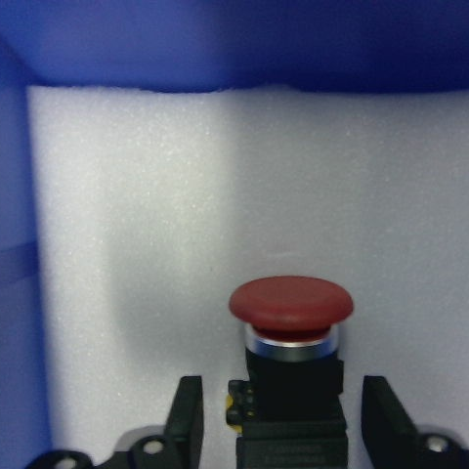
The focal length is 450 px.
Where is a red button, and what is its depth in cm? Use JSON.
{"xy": [274, 303], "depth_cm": 13.4}
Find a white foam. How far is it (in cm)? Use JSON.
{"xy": [178, 199], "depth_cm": 15.8}
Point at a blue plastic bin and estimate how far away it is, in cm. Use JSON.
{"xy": [0, 48], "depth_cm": 13.4}
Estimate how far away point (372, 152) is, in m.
0.156
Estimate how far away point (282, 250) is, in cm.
16.1
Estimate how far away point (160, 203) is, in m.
0.158
